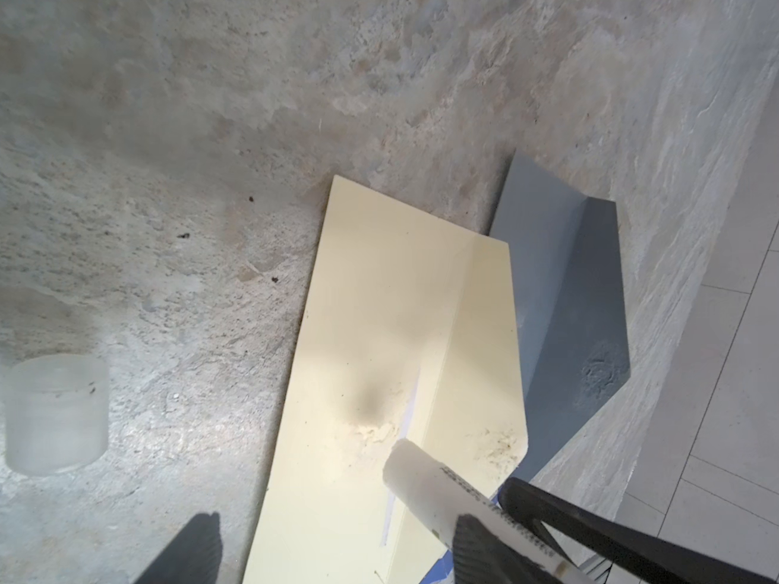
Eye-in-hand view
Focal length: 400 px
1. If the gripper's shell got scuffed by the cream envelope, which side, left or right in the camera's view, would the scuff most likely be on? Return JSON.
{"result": "right"}
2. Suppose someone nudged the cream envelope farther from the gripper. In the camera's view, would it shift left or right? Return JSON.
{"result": "right"}
